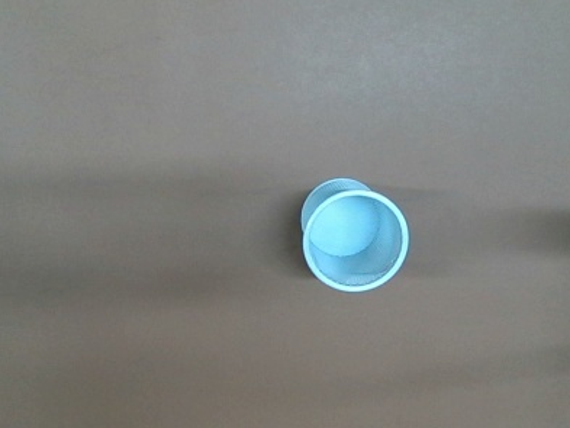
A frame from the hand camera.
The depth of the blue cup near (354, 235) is 22.6 inches.
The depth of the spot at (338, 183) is 21.9 inches.
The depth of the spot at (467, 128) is 22.1 inches.
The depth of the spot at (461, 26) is 21.4 inches.
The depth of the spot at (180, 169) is 22.3 inches.
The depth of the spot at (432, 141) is 22.2 inches.
